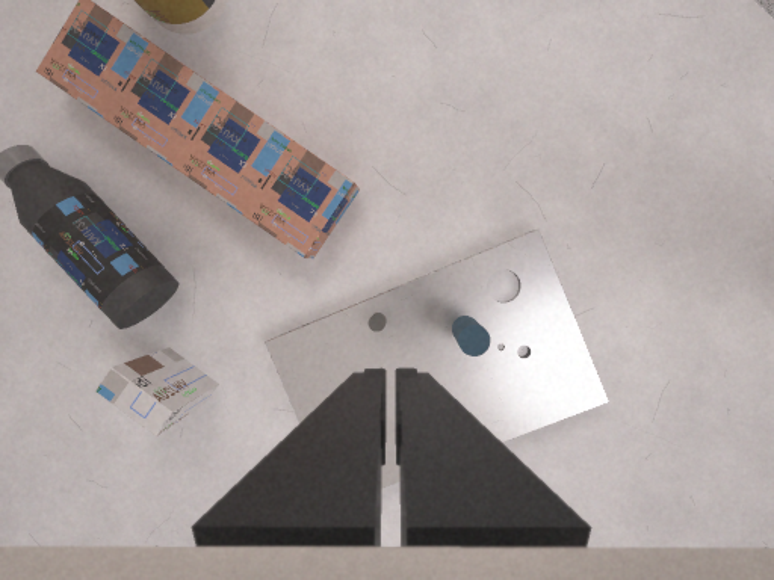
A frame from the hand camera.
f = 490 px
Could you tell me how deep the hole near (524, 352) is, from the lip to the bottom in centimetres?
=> 1 cm.
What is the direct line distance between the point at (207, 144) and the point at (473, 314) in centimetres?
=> 21 cm.
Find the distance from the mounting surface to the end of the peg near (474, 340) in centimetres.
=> 5 cm.
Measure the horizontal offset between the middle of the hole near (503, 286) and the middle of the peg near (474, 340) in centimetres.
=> 4 cm.
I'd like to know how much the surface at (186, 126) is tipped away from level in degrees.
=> 0°.
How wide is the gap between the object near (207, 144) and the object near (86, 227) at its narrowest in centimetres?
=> 5 cm.
